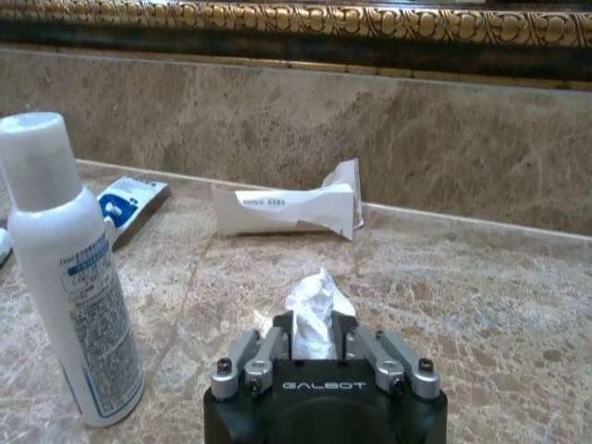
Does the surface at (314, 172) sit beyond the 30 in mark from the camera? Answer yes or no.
no
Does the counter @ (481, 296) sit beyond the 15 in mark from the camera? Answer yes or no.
no
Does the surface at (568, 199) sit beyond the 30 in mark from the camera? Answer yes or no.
no
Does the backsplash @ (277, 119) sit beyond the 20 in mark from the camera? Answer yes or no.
no
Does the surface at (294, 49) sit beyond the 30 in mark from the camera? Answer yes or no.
no
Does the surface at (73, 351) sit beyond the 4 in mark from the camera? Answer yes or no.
yes
